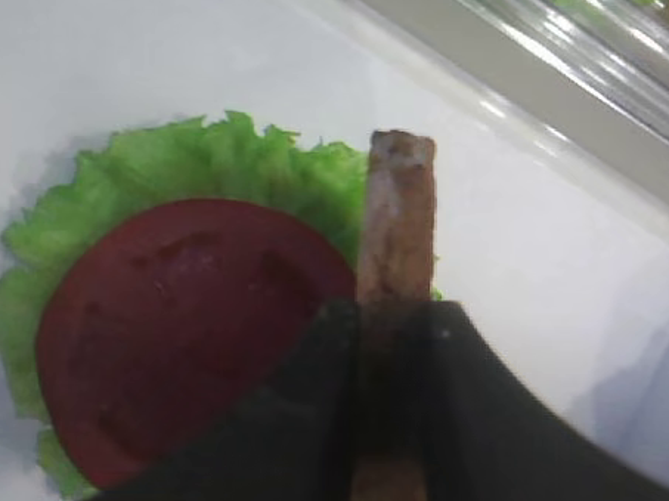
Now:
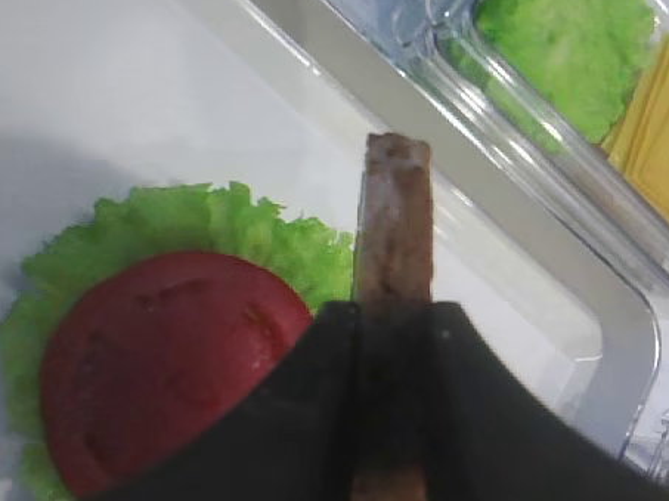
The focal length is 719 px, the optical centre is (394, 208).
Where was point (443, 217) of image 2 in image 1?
[473, 125]
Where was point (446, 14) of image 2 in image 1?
out of view
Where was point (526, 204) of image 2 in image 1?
[575, 95]
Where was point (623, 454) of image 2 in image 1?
out of view
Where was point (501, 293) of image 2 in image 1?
[558, 209]
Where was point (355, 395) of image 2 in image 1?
on the gripper
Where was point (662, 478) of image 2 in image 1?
out of view
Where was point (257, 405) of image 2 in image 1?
on the gripper
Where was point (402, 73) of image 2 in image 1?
out of view
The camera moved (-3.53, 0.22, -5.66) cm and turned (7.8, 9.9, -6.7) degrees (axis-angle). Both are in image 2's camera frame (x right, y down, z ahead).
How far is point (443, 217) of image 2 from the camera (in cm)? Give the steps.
Same point in image 1: (473, 125)
Lens distortion: small
With the camera's turn undone = (473, 125) rotated by (-7.8, -9.9, 6.7) degrees = (352, 226)
Parallax in x = 352 − 443 = -91 px
Pixels from centre = 352 − 394 = -42 px
Depth = (focal length × move right − pixels from centre × move ahead) / parallax = (719 × (-3.53) − (-42) × (-5.66)) / (-91) = (-2538.07 − 237.72) / (-91) = -2775.79 / (-91) = 30.5 cm
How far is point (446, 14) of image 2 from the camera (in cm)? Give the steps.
Same point in image 1: out of view, so can't triangulate
Depth by eye ≈ 23.7 cm
